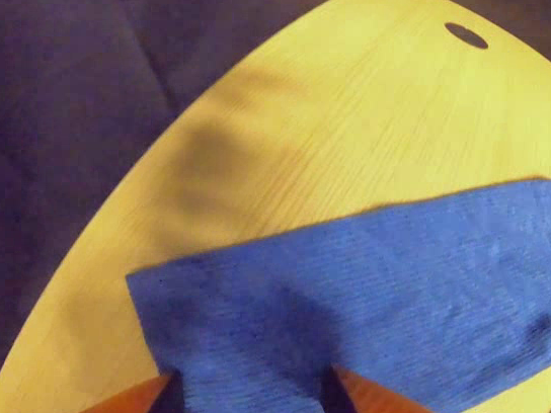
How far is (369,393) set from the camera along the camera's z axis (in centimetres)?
10.8

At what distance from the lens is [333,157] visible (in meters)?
0.192

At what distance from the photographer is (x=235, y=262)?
16.6 cm

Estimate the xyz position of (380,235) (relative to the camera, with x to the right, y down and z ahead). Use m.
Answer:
(0.059, 0.017, 0.175)

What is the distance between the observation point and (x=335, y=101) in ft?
0.692

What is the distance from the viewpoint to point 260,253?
16.8 cm

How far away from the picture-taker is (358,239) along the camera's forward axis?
0.173m

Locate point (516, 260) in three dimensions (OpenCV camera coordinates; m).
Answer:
(0.165, 0.032, 0.174)

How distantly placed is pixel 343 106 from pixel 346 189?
0.071 meters

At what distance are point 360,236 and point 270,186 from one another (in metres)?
0.058

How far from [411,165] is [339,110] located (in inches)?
2.42

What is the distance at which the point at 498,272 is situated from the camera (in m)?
0.171

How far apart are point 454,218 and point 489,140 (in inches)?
3.66

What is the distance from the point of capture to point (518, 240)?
0.178 metres

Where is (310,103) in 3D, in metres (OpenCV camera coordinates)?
(0.024, -0.080, 0.209)

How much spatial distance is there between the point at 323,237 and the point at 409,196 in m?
0.063

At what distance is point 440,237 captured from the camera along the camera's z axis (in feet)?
0.574
